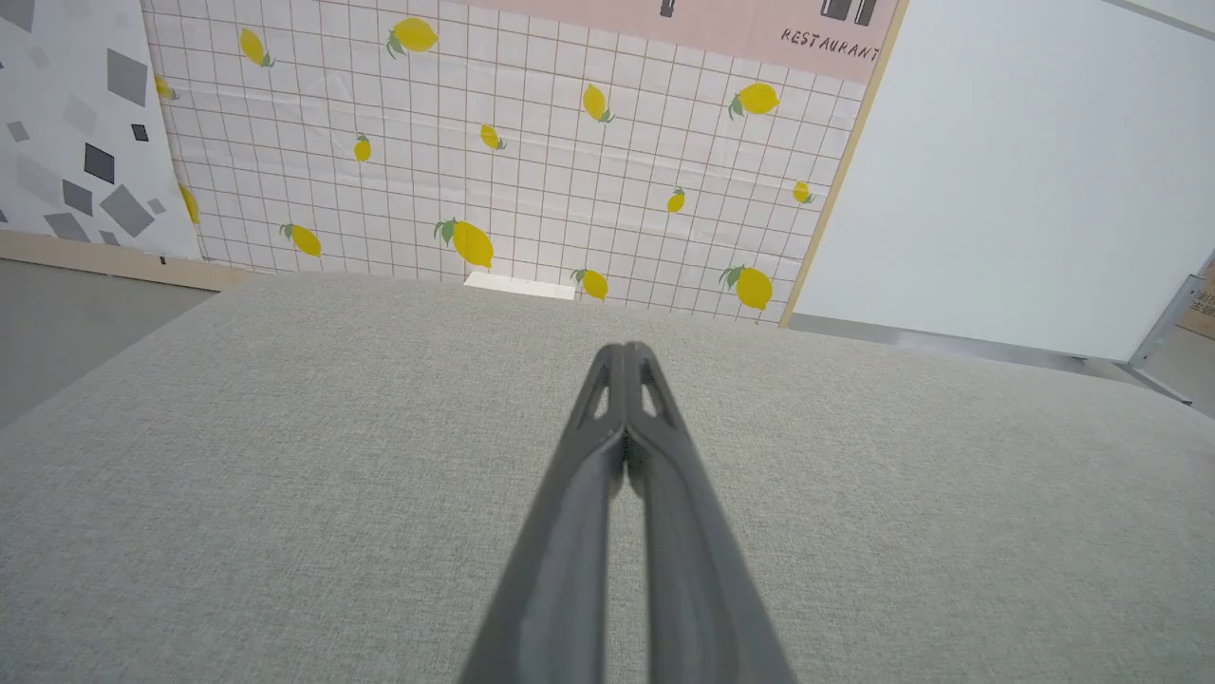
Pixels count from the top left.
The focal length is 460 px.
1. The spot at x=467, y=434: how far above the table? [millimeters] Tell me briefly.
Its height is 0 mm.
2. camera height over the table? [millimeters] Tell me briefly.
The camera is at 205 mm.
